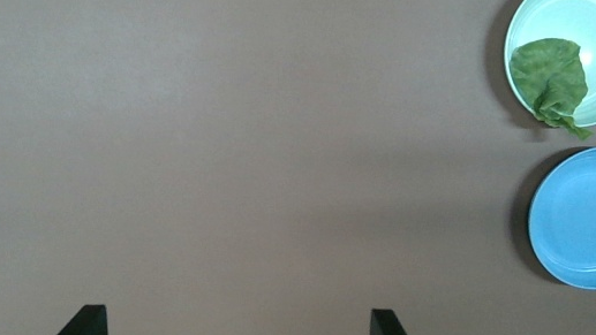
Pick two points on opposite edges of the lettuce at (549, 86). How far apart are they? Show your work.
Real span ≈ 11.9 cm
Edges: (540, 39), (558, 127)
Span in the image = √((558 - 540)² + (127 - 39)²) = 90 px
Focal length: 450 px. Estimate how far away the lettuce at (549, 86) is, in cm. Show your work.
Distance from the camera = focal length × real span / span in the image = 450 × 11.9 / 90 = 59.5 cm
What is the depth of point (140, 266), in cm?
61.4
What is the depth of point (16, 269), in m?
0.612
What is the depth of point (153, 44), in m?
0.576
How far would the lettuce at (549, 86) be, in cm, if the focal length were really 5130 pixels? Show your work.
Distance from the camera = focal length × real span / span in the image = 5130 × 11.9 / 90 = 678.3 cm
